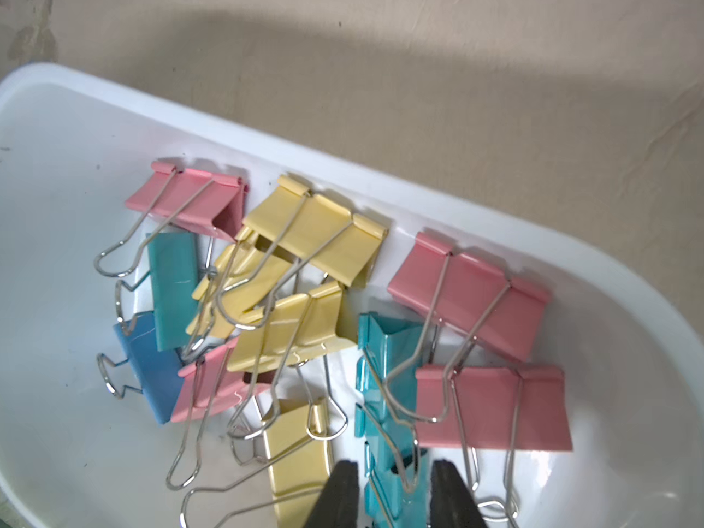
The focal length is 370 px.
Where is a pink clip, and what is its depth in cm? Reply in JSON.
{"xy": [212, 216], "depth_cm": 15.8}
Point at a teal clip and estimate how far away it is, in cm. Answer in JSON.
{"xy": [172, 248], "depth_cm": 17.2}
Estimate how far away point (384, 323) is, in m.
0.143
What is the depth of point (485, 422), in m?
0.131
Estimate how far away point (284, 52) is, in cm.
15.9
